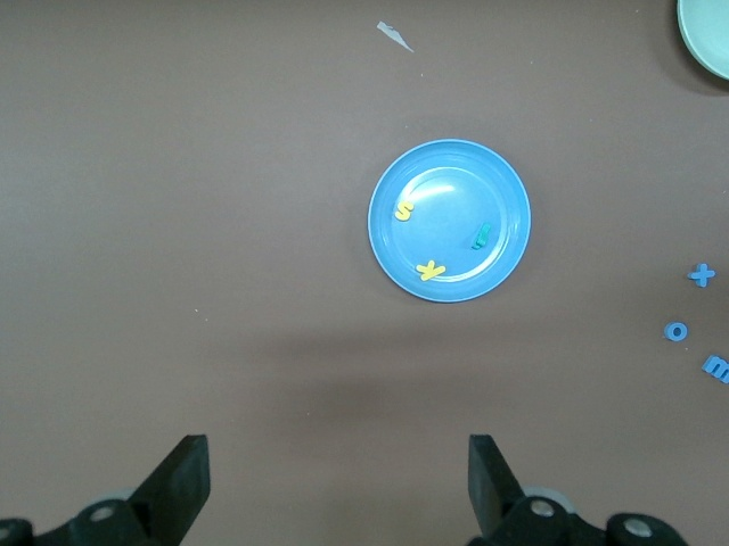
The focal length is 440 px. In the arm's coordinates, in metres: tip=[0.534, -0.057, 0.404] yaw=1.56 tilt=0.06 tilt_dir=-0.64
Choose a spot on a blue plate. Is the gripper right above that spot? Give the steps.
Blue plate: at (449, 222)
Going straight down, the gripper lands at: (370, 283)
Error right in the picture ≈ 0.101 m
Error up in the picture ≈ 0.076 m
Picture right, in the arm's axes = (cos(yaw), sin(yaw)) = (cos(1.56), sin(1.56)) = (0.011, 1.000)
Picture up, in the arm's axes = (-sin(yaw), cos(yaw)) = (-1.000, 0.011)
Move = error right × picture right + error up × picture up = 0.101 × (0.011, 1.000) + 0.076 × (-1.000, 0.011) = (-0.075, 0.102) m
Goal = tip + move = (0.534, -0.057) + (-0.075, 0.102) = (0.459, 0.045) m
Distance to move = √((-0.075)² + 0.102²) = 0.127 m
Lined up (within 0.02 m)? 0.127 ≥ 0.02, so no
